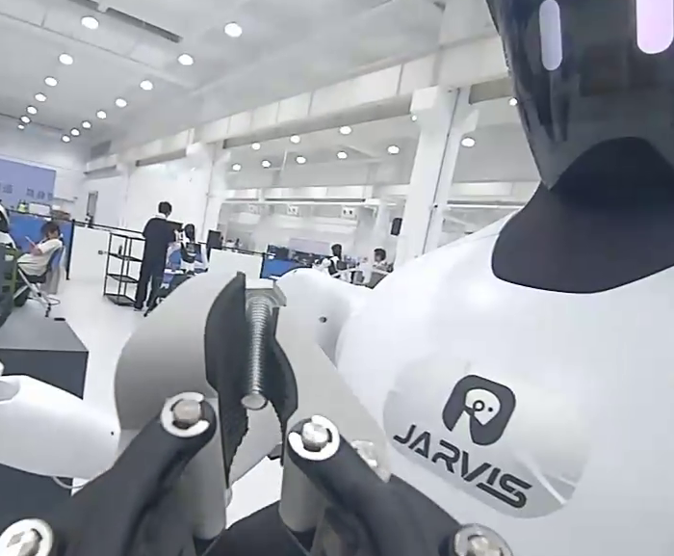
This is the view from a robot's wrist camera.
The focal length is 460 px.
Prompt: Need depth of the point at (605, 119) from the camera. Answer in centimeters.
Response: approximately 28 centimeters

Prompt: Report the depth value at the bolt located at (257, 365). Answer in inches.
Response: approximately 5 inches

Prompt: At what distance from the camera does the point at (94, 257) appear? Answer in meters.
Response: approximately 6.00 meters

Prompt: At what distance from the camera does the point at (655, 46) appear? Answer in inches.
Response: approximately 10 inches

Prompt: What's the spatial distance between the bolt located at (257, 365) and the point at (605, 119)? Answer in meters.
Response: approximately 0.26 meters

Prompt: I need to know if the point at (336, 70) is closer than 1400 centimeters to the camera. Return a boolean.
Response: true

